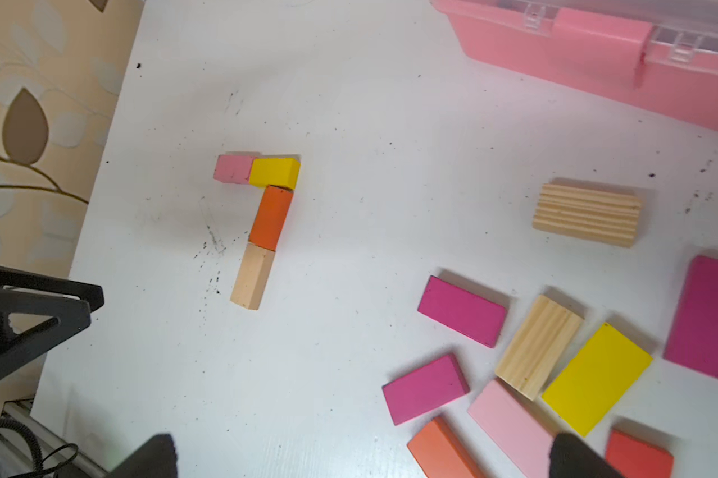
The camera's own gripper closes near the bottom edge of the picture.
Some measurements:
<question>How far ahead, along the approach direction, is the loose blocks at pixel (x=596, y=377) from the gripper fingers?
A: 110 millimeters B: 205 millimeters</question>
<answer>A</answer>
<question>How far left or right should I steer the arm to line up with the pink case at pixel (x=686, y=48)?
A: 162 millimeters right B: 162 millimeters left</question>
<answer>A</answer>
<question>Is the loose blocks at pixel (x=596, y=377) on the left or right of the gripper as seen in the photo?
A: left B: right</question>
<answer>B</answer>
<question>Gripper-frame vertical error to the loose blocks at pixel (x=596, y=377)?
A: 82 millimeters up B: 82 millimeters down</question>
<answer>B</answer>
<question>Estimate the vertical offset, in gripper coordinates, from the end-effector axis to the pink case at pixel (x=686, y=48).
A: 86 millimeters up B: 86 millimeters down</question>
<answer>A</answer>
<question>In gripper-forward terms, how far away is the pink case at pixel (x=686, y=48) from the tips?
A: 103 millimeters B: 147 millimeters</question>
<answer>B</answer>
